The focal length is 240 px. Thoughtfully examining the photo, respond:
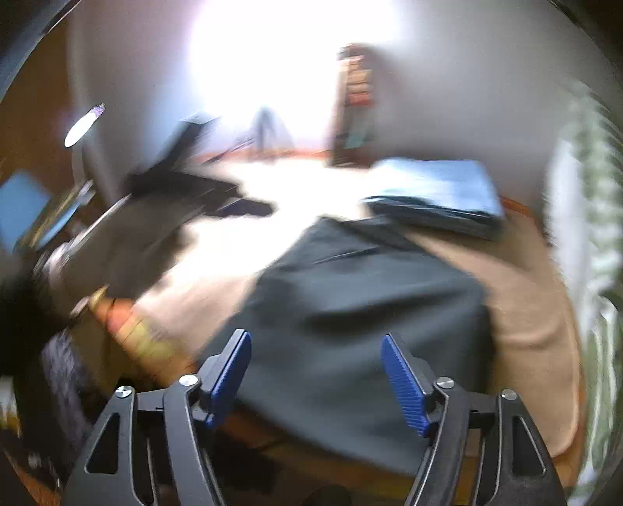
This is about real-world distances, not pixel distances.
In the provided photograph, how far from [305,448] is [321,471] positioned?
0.028 m

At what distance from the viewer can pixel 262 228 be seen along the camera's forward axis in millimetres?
391

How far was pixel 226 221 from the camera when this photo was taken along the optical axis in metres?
0.415

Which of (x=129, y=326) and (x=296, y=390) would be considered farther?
(x=129, y=326)

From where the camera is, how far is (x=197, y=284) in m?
0.315

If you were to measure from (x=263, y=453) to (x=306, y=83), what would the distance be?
0.750 m

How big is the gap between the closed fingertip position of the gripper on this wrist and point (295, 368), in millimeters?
87

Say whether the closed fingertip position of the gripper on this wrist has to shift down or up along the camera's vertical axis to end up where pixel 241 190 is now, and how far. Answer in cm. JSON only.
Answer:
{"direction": "up", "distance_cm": 11.8}

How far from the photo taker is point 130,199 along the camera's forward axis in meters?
0.180

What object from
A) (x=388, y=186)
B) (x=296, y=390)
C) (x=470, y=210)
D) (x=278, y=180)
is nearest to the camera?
(x=296, y=390)

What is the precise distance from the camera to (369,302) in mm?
223

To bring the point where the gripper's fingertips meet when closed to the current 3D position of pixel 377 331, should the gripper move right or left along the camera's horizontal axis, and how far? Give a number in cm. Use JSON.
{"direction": "right", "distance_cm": 5.7}

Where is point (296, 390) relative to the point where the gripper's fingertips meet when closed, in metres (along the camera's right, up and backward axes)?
(-0.015, -0.065, -0.056)

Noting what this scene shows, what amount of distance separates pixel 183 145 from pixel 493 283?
1.421 feet

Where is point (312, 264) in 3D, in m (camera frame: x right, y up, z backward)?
(-0.001, 0.005, -0.285)

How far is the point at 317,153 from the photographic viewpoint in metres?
0.614

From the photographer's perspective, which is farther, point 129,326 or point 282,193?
point 282,193

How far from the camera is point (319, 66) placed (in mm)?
461

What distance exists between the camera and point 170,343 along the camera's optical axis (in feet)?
0.829

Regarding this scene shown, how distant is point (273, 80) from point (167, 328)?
26.59 inches

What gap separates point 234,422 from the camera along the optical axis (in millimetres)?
191

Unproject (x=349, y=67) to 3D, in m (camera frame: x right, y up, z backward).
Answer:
(0.083, 0.457, -0.402)

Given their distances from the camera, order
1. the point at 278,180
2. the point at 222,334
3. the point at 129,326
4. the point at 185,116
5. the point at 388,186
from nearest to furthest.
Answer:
1. the point at 222,334
2. the point at 129,326
3. the point at 388,186
4. the point at 278,180
5. the point at 185,116

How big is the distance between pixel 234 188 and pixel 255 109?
1.931 feet

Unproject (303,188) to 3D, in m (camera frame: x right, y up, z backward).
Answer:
(-0.020, 0.163, -0.475)

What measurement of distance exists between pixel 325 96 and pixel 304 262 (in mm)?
508

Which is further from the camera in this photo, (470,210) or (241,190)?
(470,210)
